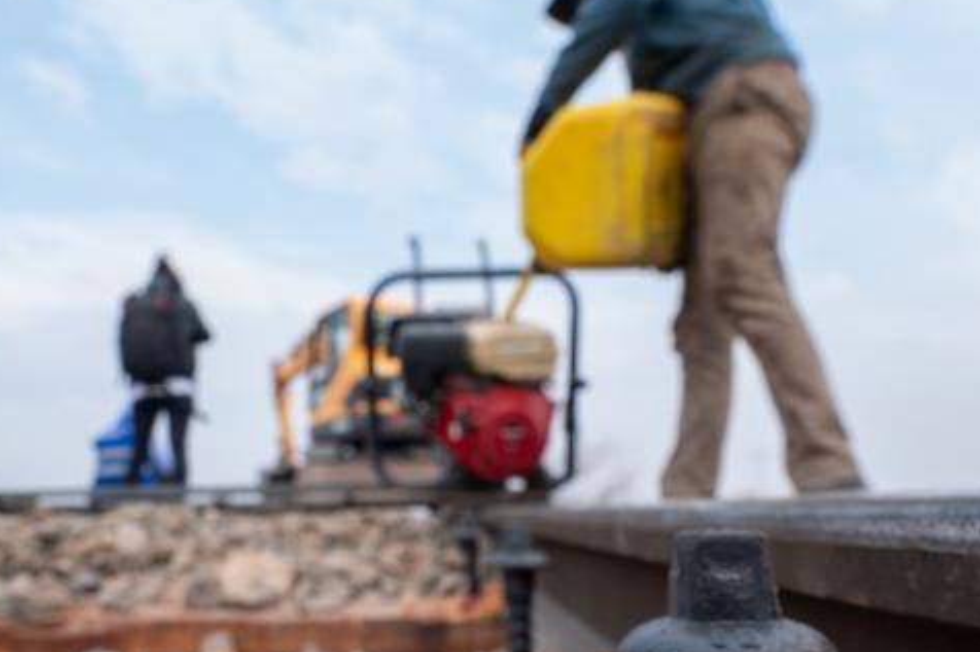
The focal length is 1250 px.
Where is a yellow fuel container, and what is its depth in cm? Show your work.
Position in the image: (608, 186)
Edge pixels: (548, 266), (672, 97)
Apparent span = √((672 - 548)² + (266 - 97)²) = 210 px
Physical span ≈ 51.6 cm
Distance = focal length · physical span / apparent span = 1250 · 51.6 / 210 = 307.1 cm
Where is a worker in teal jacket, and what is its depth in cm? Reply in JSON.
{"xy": [727, 173], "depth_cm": 284.6}
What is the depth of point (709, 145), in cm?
288.5
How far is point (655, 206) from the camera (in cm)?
308.8
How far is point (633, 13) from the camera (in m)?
2.92
